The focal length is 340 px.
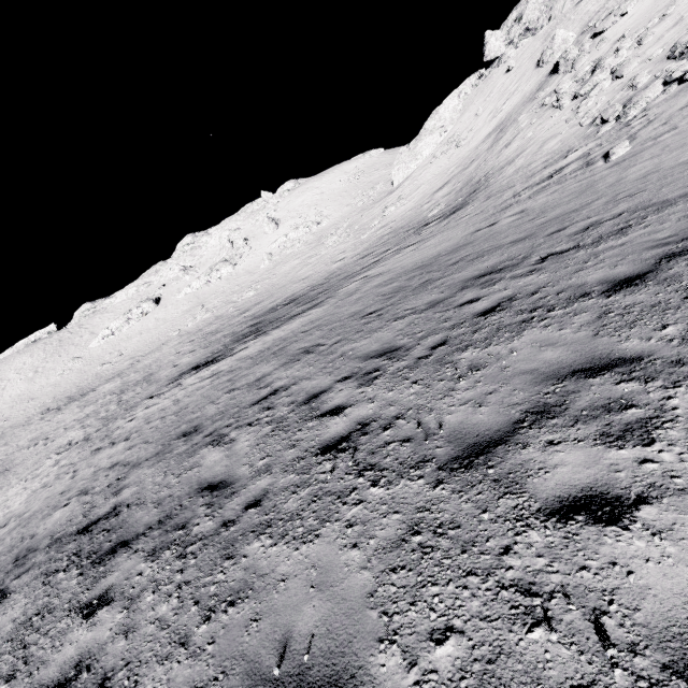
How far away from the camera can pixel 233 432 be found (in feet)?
25.0

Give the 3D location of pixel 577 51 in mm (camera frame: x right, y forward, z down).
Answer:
(17491, 25734, -21914)

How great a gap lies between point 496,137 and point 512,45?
19267 millimetres

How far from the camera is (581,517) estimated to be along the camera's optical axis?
8.43 ft

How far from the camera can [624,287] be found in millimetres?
5277

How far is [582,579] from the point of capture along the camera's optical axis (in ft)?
7.30

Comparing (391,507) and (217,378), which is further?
(217,378)

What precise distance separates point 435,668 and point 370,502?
1.62 metres

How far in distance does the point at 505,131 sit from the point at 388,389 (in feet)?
107

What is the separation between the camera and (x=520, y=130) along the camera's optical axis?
26.4 m

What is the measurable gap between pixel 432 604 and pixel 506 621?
0.51m

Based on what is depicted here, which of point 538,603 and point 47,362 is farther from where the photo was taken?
point 47,362

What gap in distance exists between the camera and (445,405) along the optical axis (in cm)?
471

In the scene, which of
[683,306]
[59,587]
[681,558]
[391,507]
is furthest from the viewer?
[59,587]

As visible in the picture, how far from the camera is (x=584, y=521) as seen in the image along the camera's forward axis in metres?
2.53

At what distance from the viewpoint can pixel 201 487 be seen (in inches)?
238

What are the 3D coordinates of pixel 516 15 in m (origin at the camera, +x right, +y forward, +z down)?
(19.87, 39.62, -37.83)

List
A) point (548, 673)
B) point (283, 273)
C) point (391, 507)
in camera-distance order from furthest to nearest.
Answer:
point (283, 273)
point (391, 507)
point (548, 673)

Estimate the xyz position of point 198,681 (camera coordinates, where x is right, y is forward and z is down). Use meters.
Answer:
(-1.20, 2.83, 2.77)

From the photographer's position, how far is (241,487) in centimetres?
537

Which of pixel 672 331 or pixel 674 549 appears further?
pixel 672 331

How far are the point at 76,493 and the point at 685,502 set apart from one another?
13267 millimetres

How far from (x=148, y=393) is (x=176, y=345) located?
63.9 ft
